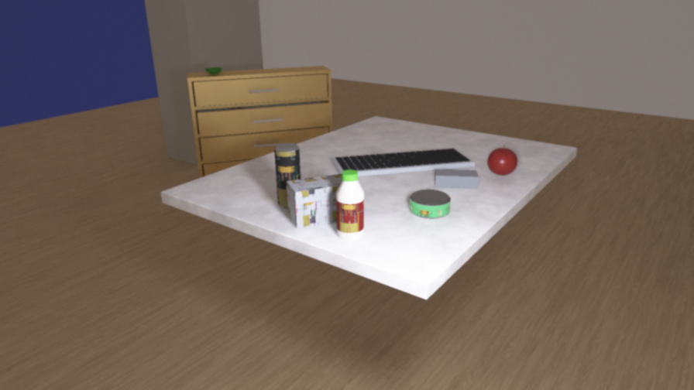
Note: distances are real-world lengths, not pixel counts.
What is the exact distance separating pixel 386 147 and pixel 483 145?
0.944ft

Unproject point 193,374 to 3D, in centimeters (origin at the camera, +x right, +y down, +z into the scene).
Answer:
(-48.0, 56.2, 161.9)

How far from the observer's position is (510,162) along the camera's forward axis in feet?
4.14

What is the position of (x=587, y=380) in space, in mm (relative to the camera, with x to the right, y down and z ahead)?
(733, 565, 1579)

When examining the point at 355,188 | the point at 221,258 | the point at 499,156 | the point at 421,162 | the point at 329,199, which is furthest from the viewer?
the point at 221,258

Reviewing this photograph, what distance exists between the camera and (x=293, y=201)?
3.333ft

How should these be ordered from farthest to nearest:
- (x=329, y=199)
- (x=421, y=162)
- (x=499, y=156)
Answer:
(x=421, y=162), (x=499, y=156), (x=329, y=199)

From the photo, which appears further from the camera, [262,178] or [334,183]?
[262,178]

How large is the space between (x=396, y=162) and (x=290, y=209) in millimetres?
398

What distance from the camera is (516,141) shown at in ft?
5.16

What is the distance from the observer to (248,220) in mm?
1063

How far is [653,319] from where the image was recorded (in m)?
1.86

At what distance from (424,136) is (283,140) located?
1241 mm

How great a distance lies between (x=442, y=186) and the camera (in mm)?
1224

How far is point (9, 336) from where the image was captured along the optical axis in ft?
5.92

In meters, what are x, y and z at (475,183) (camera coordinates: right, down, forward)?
(0.302, -0.026, 1.212)

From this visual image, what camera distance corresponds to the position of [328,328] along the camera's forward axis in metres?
1.83

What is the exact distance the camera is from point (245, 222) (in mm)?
1063

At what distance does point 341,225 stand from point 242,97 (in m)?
1.78

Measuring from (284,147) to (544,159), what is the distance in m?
0.75

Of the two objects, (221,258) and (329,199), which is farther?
(221,258)

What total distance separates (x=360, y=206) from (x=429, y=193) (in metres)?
0.21
